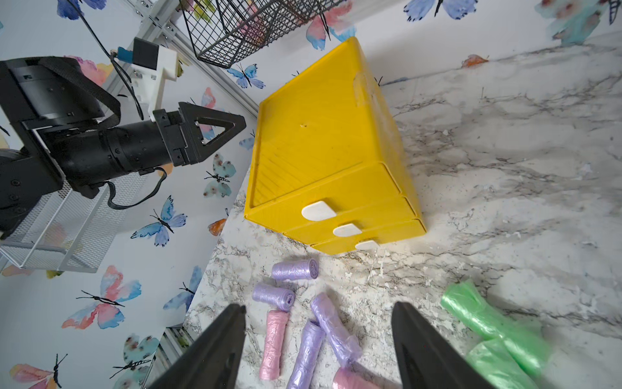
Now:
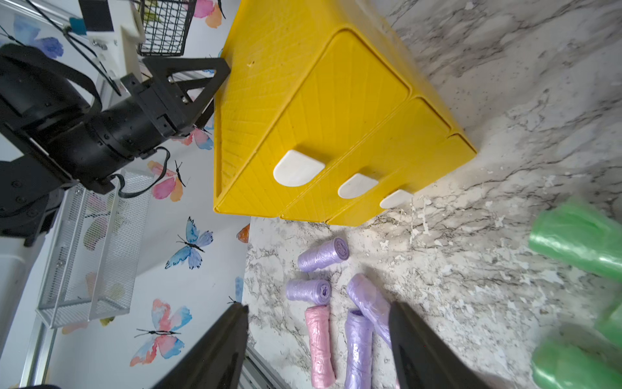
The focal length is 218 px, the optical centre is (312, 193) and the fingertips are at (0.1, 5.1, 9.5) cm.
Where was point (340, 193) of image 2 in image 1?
[335, 231]
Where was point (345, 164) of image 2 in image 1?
[346, 215]
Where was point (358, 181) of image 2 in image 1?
[350, 228]
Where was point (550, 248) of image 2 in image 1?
[451, 306]
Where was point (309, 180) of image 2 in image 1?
[321, 219]
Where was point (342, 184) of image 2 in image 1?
[338, 227]
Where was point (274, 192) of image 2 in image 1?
[293, 218]
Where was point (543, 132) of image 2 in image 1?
[465, 234]
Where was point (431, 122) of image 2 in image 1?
[405, 209]
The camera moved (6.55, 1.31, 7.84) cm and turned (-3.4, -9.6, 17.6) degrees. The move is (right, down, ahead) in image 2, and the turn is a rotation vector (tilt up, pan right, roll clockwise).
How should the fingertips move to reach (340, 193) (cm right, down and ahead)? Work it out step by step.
Same point in image 1: (335, 231)
Lens distortion: small
Without the rotation = (335, 231) rotated by (3.4, 9.6, -17.6) degrees = (381, 204)
Disparity in x = 381 - 340 = 41 px
Pixels from centre = 381 - 312 = 69 px
Depth = (focal length × move right - pixels from centre × move ahead) / disparity = (218 × 6.55 - 69 × 7.84) / 41 = (1427.9 - 540.96) / 41 = 886.94 / 41 = 21.6 cm
Right of the camera = (x - centre x) × depth / focal length = (340 - 312) × 21.6 / 218 = 2.8 cm
Down from the camera = (y - centre y) × depth / focal length = (193 - 193) × 21.6 / 218 = 0.0 cm
Offset = (right, down, depth) - fingertips = (2.8, 0.0, 21.6) - (0.1, 5.1, 9.5) = (2.7, -5.1, 12.1) cm
Between the fingers? no
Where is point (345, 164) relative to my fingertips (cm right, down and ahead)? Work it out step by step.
Same point in image 1: (346, 215)
Lens distortion: small
Without the rotation = (346, 215) rotated by (3.4, 9.6, -17.6) degrees = (387, 185)
Disparity in x = 387 - 345 = 42 px
Pixels from centre = 387 - 312 = 75 px
Depth = (focal length × move right - pixels from centre × move ahead) / disparity = (218 × 6.55 - 75 × 7.84) / 42 = (1427.9 - 588) / 42 = 839.9 / 42 = 20.0 cm
Right of the camera ≈ 3.0 cm
Down from the camera ≈ -2.4 cm
Offset = (right, down, depth) - fingertips = (3.0, -2.4, 20.0) - (0.1, 5.1, 9.5) = (2.9, -7.5, 10.5) cm
Between the fingers? no
